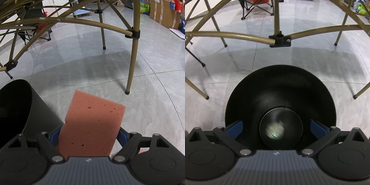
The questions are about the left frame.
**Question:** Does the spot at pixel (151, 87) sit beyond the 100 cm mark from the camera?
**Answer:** no

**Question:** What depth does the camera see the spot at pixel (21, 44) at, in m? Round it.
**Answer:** approx. 1.20 m

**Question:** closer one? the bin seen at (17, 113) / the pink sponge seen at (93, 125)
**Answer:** the pink sponge

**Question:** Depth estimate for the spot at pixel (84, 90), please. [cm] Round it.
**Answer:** approx. 54 cm

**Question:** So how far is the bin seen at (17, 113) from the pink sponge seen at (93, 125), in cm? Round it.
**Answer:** approx. 37 cm

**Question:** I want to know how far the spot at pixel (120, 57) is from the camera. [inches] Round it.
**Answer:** approx. 27 in

